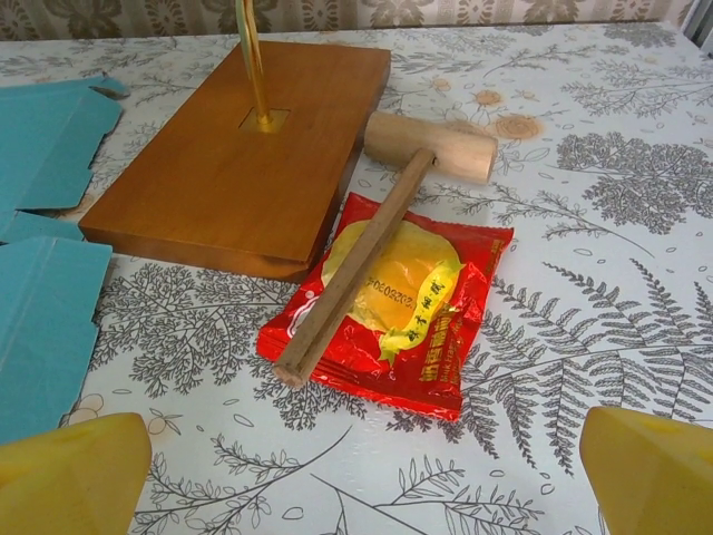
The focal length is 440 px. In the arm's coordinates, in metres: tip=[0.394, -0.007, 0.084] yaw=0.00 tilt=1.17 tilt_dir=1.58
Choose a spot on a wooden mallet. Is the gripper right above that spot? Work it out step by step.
Wooden mallet: pixel (368, 240)
Spot straight below the gripper: (370, 511)
Offset right in the picture ≈ 0.003 m
Offset up in the picture ≈ 0.094 m
Picture right, in the arm's axes = (cos(yaw), sin(yaw)) = (cos(0.00), sin(0.00)) = (1.000, 0.000)
Picture up, in the arm's axes = (-sin(yaw), cos(yaw)) = (0.000, 1.000)
Move = offset right × picture right + offset up × picture up = 0.003 × (1.000, 0.000) + 0.094 × (0.000, 1.000) = (0.003, 0.094) m
Target = tip + move = (0.394, -0.007) + (0.003, 0.094) = (0.397, 0.087) m
Distance to move = √(0.003² + 0.094²) = 0.094 m
Lined up (within 0.02 m)? 0.094 ≥ 0.02, so no
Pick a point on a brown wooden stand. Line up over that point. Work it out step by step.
Brown wooden stand: pixel (224, 178)
Spot straight below the gripper: (370, 511)
Offset right in the picture ≈ -0.073 m
Offset up in the picture ≈ 0.155 m
Picture right, in the arm's axes = (cos(yaw), sin(yaw)) = (cos(0.00), sin(0.00)) = (1.000, 0.000)
Picture up, in the arm's axes = (-sin(yaw), cos(yaw)) = (0.000, 1.000)
Move = offset right × picture right + offset up × picture up = -0.073 × (1.000, 0.000) + 0.155 × (0.000, 1.000) = (-0.073, 0.155) m
Target = tip + move = (0.394, -0.007) + (-0.073, 0.155) = (0.321, 0.148) m
Distance to move = √((-0.073)² + 0.155²) = 0.171 m
Lined up to begin with (within 0.02 m)? 0.171 ≥ 0.02, so no
